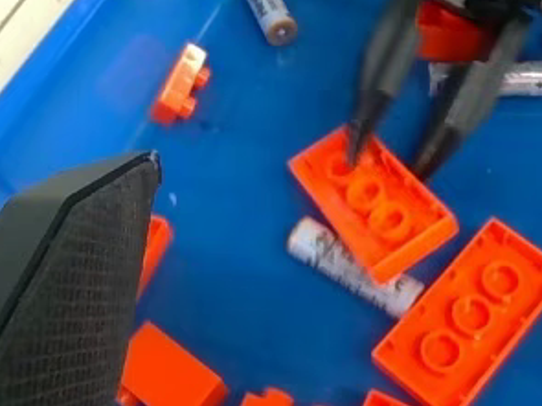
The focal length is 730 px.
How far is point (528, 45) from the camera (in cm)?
29.3
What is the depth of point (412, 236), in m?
0.236
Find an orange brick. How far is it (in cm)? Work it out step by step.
Pixel: (373, 199)
Opposite edges: (332, 228), (407, 171)
Span in pixels = √((407 - 332)² + (228 - 171)²) = 94 px
True span ≈ 3.2 cm
Depth = focal length · true span / span in pixels = 730 · 3.2 / 94 = 24.9 cm
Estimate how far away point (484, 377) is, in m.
0.206
